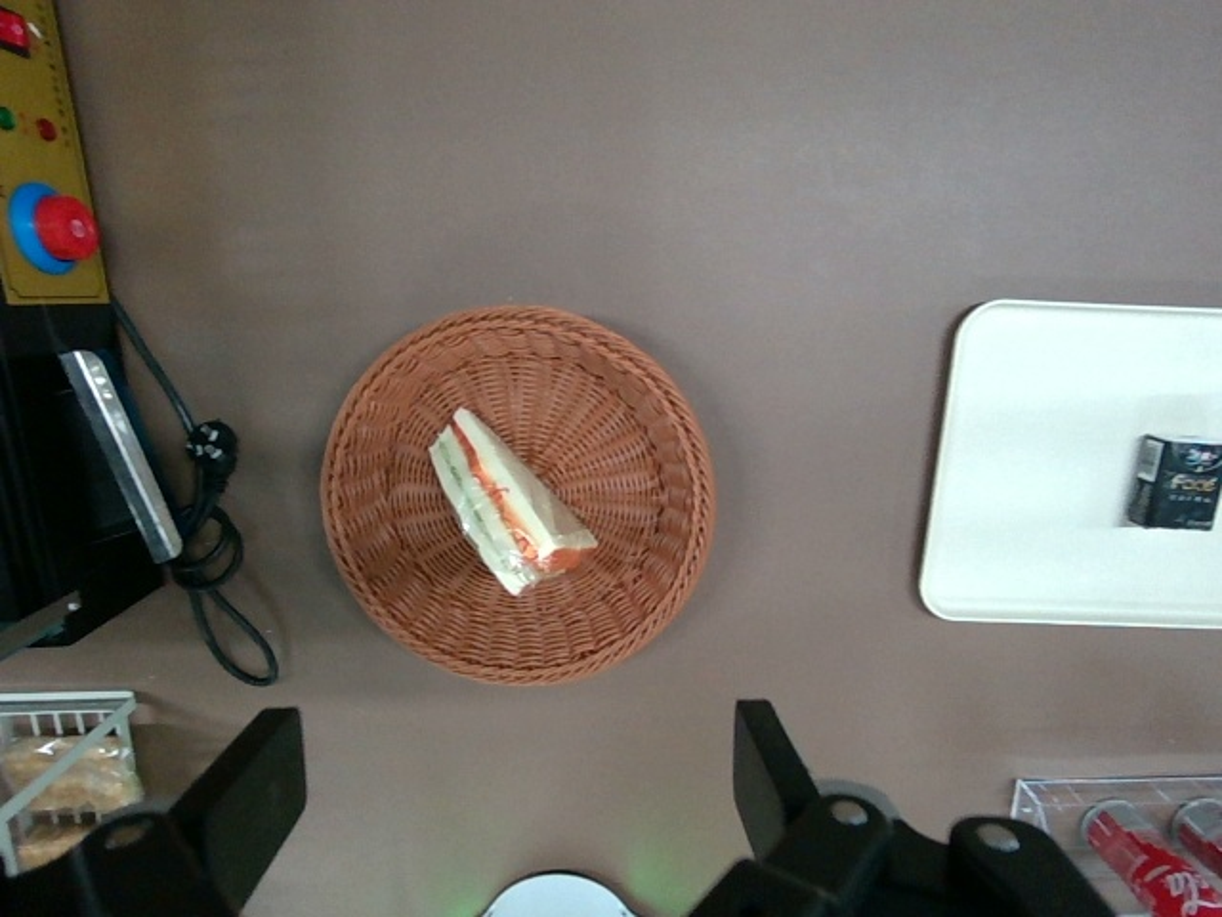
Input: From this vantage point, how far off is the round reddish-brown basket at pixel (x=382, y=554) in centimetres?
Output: 59.0 centimetres
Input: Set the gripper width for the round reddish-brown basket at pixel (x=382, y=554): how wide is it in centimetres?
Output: 29.3 centimetres
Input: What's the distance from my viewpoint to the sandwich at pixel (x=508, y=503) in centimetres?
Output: 50.8 centimetres
